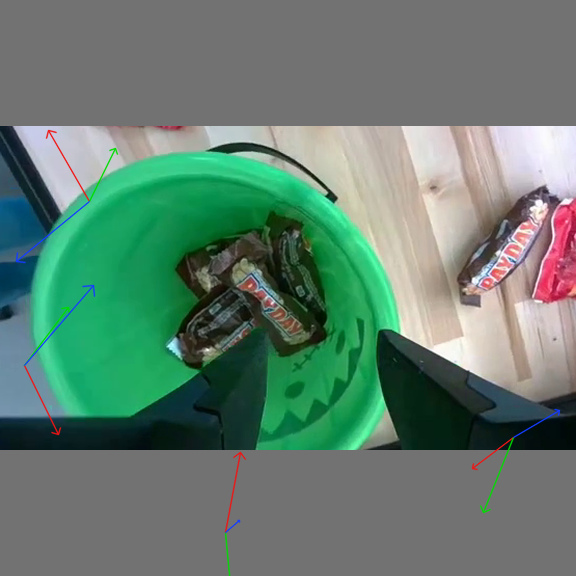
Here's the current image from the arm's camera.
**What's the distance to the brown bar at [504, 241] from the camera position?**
Close to 22.7 cm.

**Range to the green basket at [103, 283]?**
18.2 cm from the camera.

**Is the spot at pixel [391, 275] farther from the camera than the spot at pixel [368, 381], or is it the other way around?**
Farther: the spot at pixel [391, 275]

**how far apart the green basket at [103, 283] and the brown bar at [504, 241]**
~25.4 cm

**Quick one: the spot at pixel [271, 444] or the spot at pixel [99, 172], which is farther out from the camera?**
The spot at pixel [99, 172] sits farther back.

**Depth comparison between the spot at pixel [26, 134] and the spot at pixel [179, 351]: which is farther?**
My answer is the spot at pixel [26, 134].

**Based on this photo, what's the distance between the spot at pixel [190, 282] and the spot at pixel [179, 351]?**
~5.3 cm

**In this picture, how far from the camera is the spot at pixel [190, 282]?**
25.5 cm from the camera.

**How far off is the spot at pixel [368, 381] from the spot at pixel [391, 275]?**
roughly 12.9 cm

